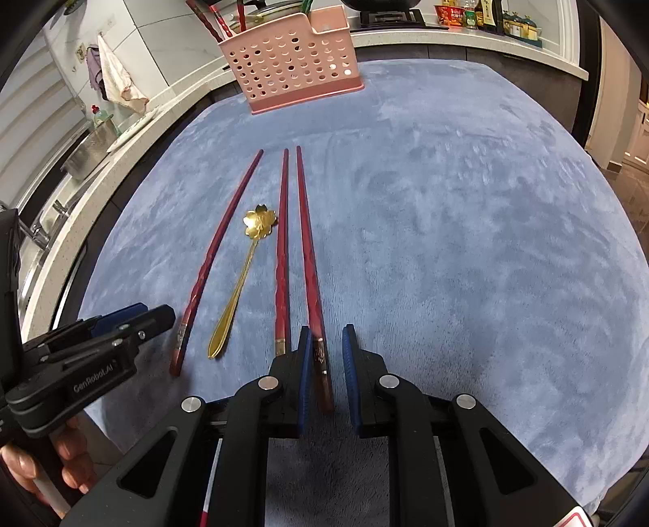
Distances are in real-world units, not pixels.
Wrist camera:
Q1. dist the point at (243, 216) to the point at (285, 131)? Round it. Tell me briefly.
A1. Around 14 centimeters.

Q2. What distance separates the point at (331, 130) from the camera? Round it. Tell me briefly.
A2. Around 24 centimeters.

Q3. camera to the point at (235, 183) distance pls
Round it. Answer in a sentence.
A3. I'd say 24 centimeters.

Q4. Which is nearer to us in this shot, the point at (471, 305) or the point at (422, 257)? Tell me briefly.
A4. Looks like the point at (471, 305).

Q5. What depth does the camera see the point at (243, 216) at? Round it. Tell me briefly.
A5. Roughly 20 centimeters from the viewpoint.

Q6. Tell me how far into the scene the point at (453, 193) sits, measured from the camera. Round it. Tell me briefly.
A6. About 16 centimeters from the camera.

Q7. How far back from the lens is the point at (285, 131)? Round it. Tell me briefly.
A7. Close to 27 centimeters.

